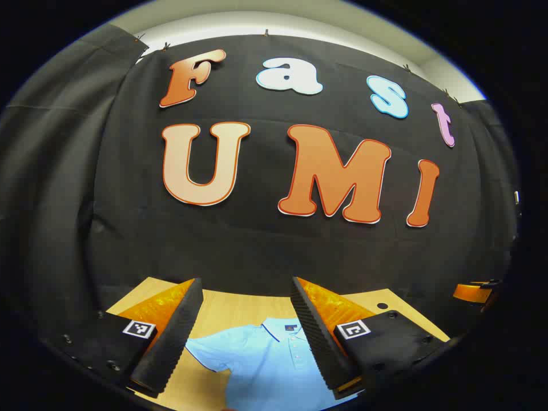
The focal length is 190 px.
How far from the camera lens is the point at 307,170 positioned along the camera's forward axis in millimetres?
540

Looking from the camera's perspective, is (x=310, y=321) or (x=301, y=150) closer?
(x=310, y=321)

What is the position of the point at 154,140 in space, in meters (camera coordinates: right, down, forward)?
(-0.478, -0.315, 0.591)

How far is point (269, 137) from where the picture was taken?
55.0 centimetres

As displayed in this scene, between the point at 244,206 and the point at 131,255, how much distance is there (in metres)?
0.569

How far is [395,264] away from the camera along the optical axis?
1.993ft

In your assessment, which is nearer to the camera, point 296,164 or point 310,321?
point 310,321

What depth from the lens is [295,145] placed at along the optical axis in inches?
21.38

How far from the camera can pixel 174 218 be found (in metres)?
0.616

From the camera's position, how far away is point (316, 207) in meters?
0.559

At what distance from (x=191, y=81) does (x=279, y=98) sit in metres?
0.401

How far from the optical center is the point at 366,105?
50.9 cm

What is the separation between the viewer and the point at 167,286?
62.6 centimetres

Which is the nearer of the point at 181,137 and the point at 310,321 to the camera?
the point at 310,321

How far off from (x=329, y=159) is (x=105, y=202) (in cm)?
84.6

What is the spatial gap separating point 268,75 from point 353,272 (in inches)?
36.08

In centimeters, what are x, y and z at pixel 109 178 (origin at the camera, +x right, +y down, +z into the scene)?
(-64.2, -13.0, 49.9)

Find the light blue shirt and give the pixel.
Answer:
(276, 359)

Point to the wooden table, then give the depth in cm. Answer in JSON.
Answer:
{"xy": [236, 311], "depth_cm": 55.5}
